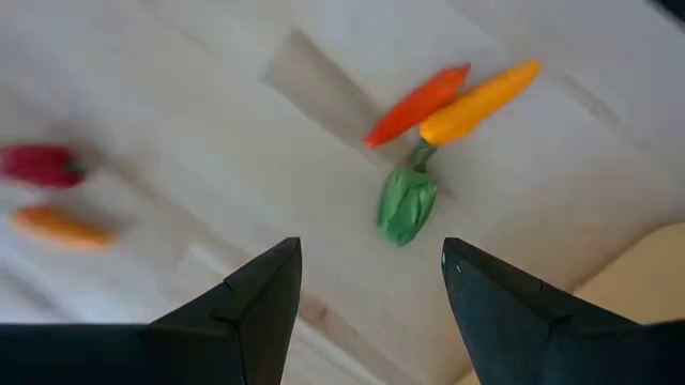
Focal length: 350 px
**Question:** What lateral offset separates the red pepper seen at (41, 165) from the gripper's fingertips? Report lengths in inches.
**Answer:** 6.7 in to the left

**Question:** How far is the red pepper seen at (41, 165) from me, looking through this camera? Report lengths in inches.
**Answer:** roughly 7.1 in

